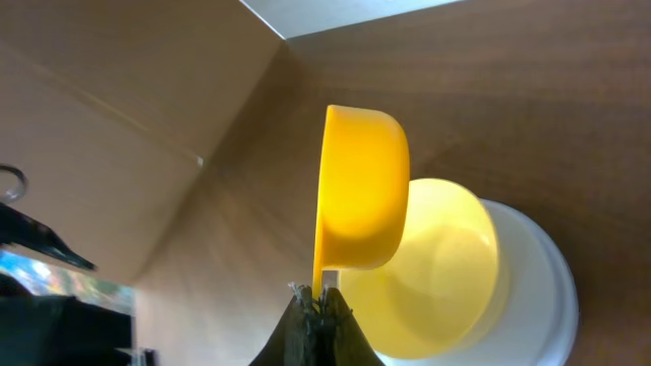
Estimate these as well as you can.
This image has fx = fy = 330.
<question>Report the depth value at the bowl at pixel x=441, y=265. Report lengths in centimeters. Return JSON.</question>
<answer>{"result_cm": 24.5}</answer>
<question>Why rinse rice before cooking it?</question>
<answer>Rinsing washes off surface starch so the grains stick together less.</answer>
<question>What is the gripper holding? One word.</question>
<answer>Scoop</answer>
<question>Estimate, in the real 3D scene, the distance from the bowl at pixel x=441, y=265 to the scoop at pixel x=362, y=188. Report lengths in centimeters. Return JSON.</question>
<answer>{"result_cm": 17.5}</answer>
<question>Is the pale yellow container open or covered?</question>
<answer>The pale yellow container is open at the top.</answer>
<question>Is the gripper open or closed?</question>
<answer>Closed on a handle</answer>
